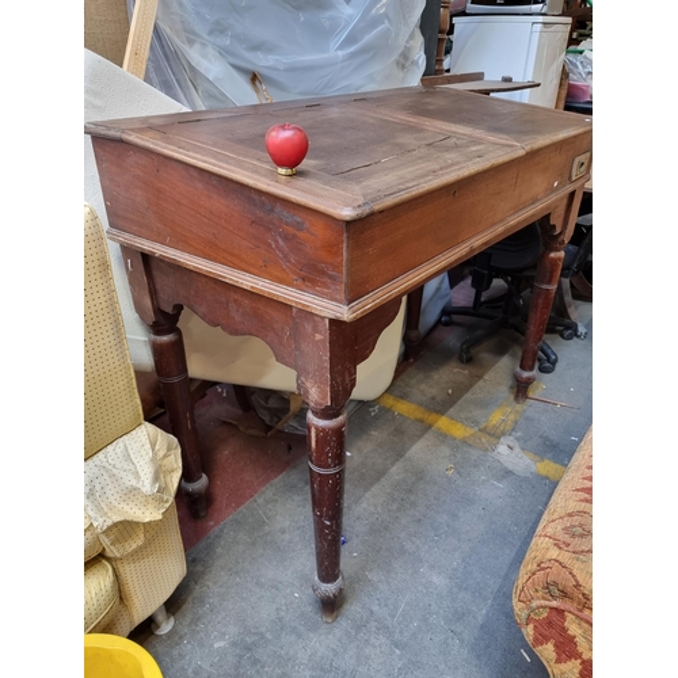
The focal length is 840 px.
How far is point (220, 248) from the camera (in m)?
1.582
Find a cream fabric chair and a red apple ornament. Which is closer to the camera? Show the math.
Cream fabric chair: at (121, 472), depth ≈ 169.0 cm
Red apple ornament: at (286, 147), depth ≈ 140.2 cm
Depths: 140.2 < 169.0
Answer: red apple ornament
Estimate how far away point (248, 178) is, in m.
1.448
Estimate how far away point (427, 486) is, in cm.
240.7
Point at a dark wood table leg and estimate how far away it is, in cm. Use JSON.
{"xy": [328, 426], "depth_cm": 166.6}
